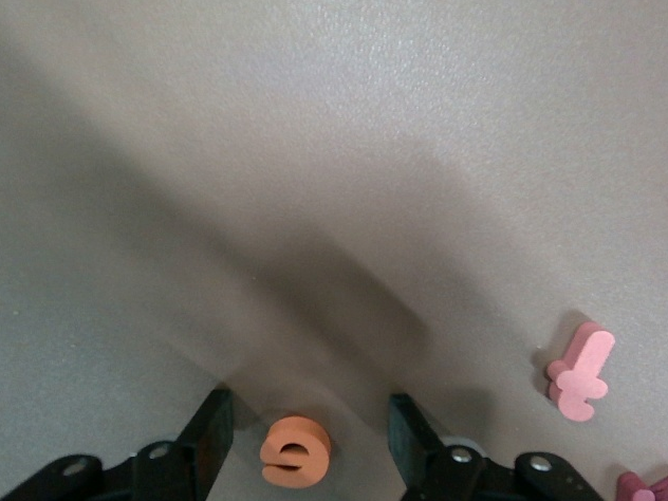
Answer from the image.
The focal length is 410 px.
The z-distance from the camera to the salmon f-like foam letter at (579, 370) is 0.13 m.
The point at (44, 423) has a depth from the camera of 0.16 m.
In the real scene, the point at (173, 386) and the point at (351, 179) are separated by 0.10 m, point to point.
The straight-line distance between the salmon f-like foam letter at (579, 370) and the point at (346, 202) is 0.09 m.
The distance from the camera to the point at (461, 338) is 0.14 m.
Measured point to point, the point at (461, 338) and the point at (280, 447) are 0.07 m apart.
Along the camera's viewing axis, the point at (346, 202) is 0.13 m out.
